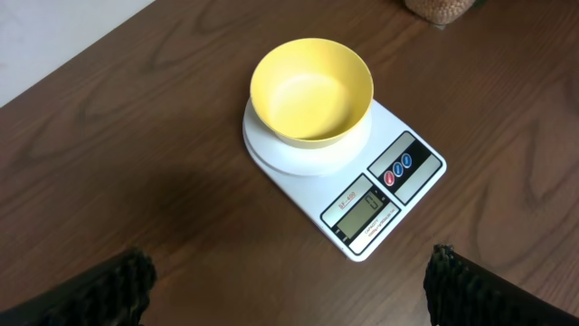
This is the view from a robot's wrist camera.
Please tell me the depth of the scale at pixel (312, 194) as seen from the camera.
approx. 30.8 centimeters
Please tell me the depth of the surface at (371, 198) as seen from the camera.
approx. 30.7 centimeters
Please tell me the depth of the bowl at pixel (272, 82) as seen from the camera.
approx. 32.0 centimeters
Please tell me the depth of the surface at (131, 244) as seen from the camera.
approx. 32.0 centimeters
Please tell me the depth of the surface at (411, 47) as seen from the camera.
approx. 40.2 centimeters
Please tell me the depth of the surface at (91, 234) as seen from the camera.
approx. 32.6 centimeters
